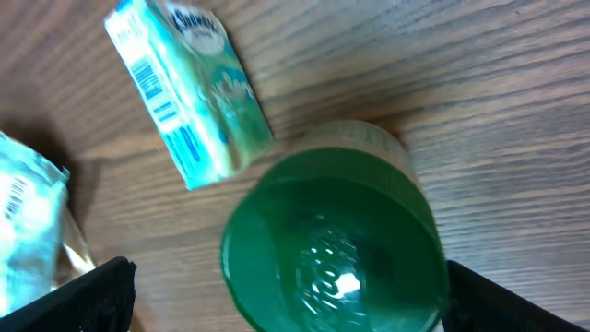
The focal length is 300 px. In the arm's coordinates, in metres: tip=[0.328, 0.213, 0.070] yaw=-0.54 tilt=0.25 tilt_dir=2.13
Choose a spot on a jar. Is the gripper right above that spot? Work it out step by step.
Jar: at (333, 249)
Where the gripper would land: (291, 274)
Error right in the picture ≈ 0.013 m
Error up in the picture ≈ 0.017 m
Picture right, in the arm's axes = (cos(yaw), sin(yaw)) = (cos(-0.54), sin(-0.54)) = (0.858, -0.514)
Picture up, in the arm's axes = (-sin(yaw), cos(yaw)) = (0.514, 0.858)
Move = error right × picture right + error up × picture up = 0.013 × (0.858, -0.514) + 0.017 × (0.514, 0.858) = (0.020, 0.008) m
Target = tip + move = (0.328, 0.213) + (0.020, 0.008) = (0.348, 0.221) m
Distance to move = √(0.020² + 0.008²) = 0.022 m
Lined up (within 0.02 m)? 0.022 ≥ 0.02, so no
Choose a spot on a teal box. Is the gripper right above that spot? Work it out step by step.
Teal box: at (189, 92)
Where the gripper would land: (291, 274)
Error right in the picture ≈ -0.047 m
Error up in the picture ≈ 0.053 m
Picture right, in the arm's axes = (cos(yaw), sin(yaw)) = (cos(-0.54), sin(-0.54)) = (0.858, -0.514)
Picture up, in the arm's axes = (-sin(yaw), cos(yaw)) = (0.514, 0.858)
Move = error right × picture right + error up × picture up = -0.047 × (0.858, -0.514) + 0.053 × (0.514, 0.858) = (-0.013, 0.070) m
Target = tip + move = (0.328, 0.213) + (-0.013, 0.070) = (0.315, 0.283) m
Distance to move = √((-0.013)² + 0.070²) = 0.071 m
Lined up (within 0.02 m)? 0.071 ≥ 0.02, so no
